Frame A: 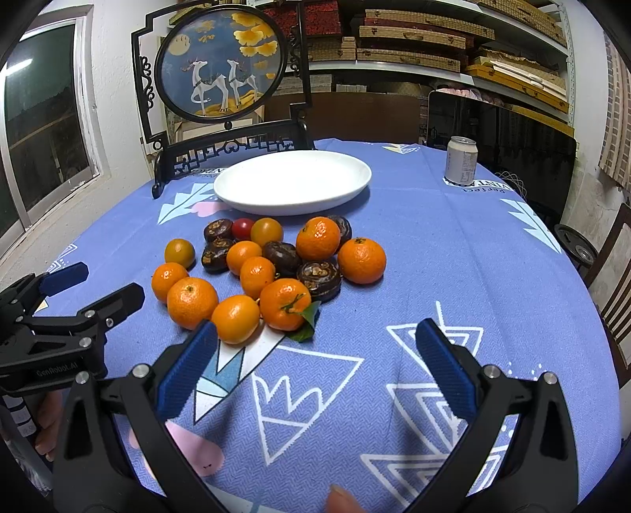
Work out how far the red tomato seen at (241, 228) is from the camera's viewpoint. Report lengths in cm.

27.0 cm

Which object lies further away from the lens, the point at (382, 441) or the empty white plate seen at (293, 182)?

the empty white plate seen at (293, 182)

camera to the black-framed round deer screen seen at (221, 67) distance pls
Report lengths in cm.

39.4 cm

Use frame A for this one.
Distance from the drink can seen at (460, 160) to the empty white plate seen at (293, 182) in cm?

32.1 cm

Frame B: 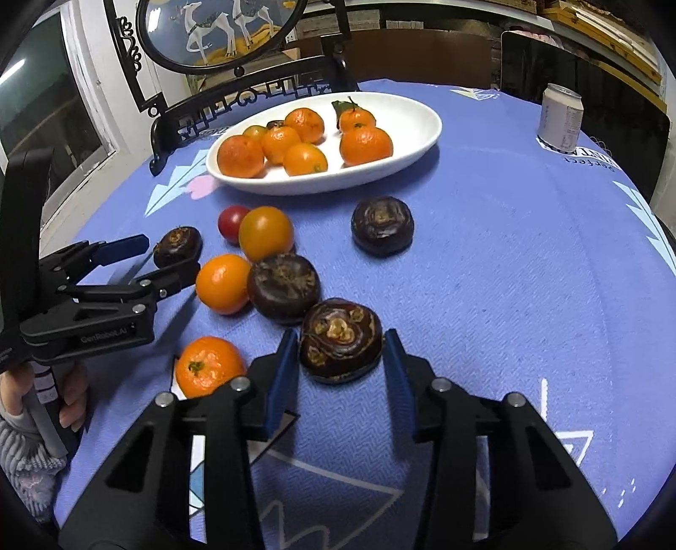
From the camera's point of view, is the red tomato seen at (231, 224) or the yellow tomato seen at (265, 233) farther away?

the red tomato

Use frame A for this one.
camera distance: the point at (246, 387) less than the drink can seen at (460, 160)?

yep

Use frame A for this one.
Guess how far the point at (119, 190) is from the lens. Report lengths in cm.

102.9 cm

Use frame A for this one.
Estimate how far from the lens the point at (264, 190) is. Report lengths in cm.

39.5 cm

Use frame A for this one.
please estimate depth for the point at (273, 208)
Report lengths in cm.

28.7 cm

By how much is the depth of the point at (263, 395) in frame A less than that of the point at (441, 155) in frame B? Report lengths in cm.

9.3 cm

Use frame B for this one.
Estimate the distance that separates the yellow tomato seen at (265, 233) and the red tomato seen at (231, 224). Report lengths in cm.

4.3 cm

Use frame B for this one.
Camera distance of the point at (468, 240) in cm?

16.1 cm

